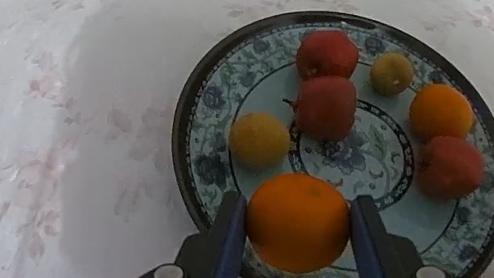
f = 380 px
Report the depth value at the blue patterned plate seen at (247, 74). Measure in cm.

Approx. 20.2 cm

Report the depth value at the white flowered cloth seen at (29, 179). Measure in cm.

Approx. 14.8 cm

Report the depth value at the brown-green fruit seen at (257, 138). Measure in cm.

Approx. 15.9 cm

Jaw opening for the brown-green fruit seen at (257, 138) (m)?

Approx. 0.027 m

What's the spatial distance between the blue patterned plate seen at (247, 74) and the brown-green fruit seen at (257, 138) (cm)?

Approx. 5.4 cm

